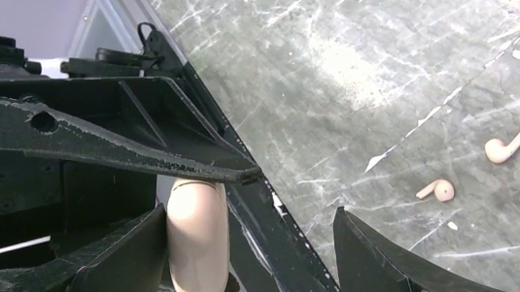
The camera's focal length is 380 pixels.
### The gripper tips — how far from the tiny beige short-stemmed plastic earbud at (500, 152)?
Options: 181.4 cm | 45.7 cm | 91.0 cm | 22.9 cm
22.9 cm

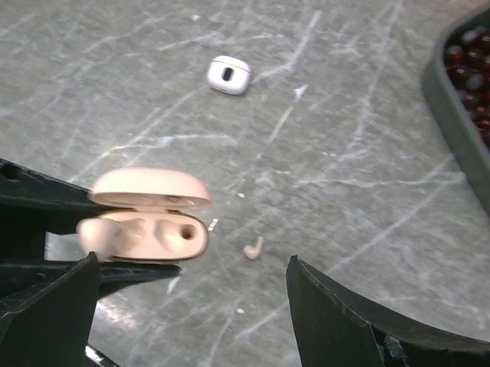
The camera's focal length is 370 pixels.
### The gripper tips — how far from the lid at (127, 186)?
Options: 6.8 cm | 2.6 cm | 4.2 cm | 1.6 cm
4.2 cm

